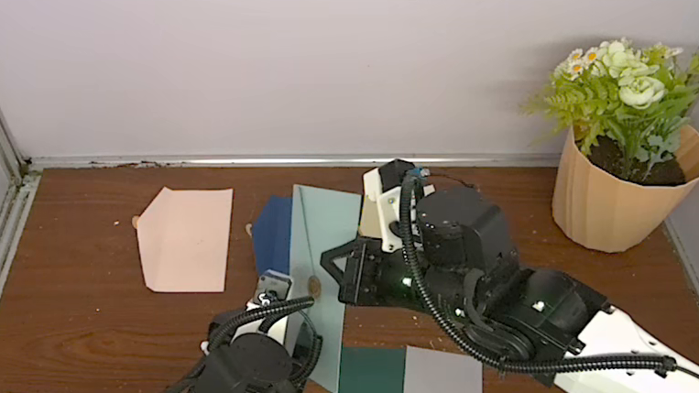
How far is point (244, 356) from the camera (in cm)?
56.6
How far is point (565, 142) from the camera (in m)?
1.055
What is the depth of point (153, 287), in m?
1.061
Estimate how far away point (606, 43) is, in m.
0.914
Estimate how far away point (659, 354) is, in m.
0.488
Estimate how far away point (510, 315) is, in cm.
52.1
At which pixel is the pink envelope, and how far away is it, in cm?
(184, 234), 112.9 cm
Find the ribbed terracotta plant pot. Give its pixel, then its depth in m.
(601, 210), 1.009 m
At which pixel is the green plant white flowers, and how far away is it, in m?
(627, 98), 0.897 m
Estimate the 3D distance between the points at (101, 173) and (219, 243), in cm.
31.0
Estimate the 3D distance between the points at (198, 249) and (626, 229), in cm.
68.9
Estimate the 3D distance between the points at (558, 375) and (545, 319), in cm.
4.3
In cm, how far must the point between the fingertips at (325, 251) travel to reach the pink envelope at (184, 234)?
45.8
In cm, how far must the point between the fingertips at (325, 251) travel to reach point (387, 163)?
12.6
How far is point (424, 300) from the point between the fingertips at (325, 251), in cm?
19.9
